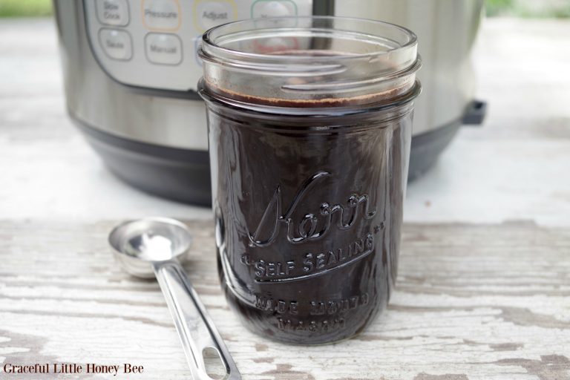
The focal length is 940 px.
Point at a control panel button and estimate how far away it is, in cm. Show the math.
Position in the image: (163, 48)
Edges: (145, 41), (181, 55)
Span in the image = √((181 − 145)² + (55 − 41)²) = 39 px
Real span ≈ 1.9 cm
Distance from the camera = focal length × real span / span in the image = 940 × 1.9 / 39 = 45.8 cm
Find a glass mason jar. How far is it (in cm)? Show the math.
Position in the image: (308, 168)
Edges: (306, 341), (310, 16)
Span in the image = √((310 − 306)² + (341 − 16)²) = 325 px
Real span ≈ 13.2 cm
Distance from the camera = focal length × real span / span in the image = 940 × 13.2 / 325 = 38.2 cm
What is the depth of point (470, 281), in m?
0.454
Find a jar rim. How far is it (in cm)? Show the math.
Position in the image: (309, 60)
Edges: (202, 60), (418, 60)
Span in the image = 418 − 202 = 216 px
Real span ≈ 8.5 cm
Distance from the camera = focal length × real span / span in the image = 940 × 8.5 / 216 = 37.0 cm
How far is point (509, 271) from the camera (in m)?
0.464
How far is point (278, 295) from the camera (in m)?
0.388
